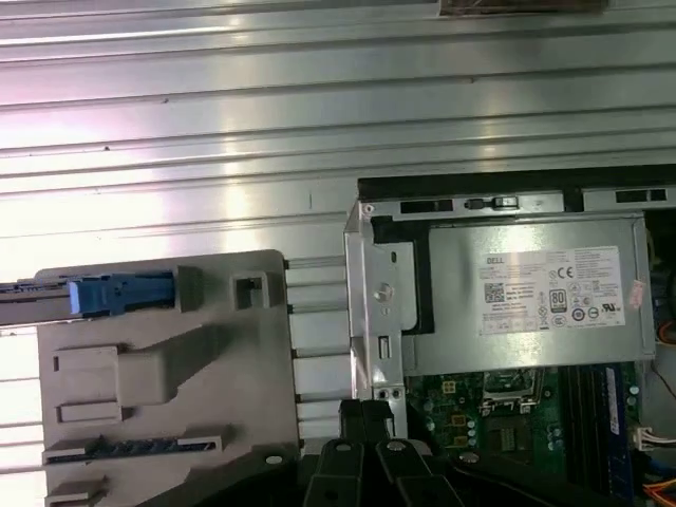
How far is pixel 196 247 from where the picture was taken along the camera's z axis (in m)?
0.376

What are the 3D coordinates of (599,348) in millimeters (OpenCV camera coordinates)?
(140, 48, 221)

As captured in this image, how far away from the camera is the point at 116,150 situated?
37.9 cm

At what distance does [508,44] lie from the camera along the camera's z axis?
0.392 meters

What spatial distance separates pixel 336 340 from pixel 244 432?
0.113 m

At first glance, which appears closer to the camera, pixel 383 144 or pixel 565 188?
pixel 565 188

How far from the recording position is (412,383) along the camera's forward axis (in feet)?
1.172

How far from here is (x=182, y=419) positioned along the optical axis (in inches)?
14.23

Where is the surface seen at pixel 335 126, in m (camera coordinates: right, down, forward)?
(0.000, -0.121, 0.384)

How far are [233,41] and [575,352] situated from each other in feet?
1.222

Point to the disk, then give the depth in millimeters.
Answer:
[117,295], 243 millimeters

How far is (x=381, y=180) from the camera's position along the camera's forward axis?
20.8 centimetres

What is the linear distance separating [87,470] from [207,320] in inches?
6.47

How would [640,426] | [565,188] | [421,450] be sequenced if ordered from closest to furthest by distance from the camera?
[421,450] < [565,188] < [640,426]

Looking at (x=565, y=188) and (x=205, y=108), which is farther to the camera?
(x=205, y=108)

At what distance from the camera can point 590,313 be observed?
22.1 centimetres

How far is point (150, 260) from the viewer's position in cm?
37.1

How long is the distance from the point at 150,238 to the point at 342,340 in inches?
7.71
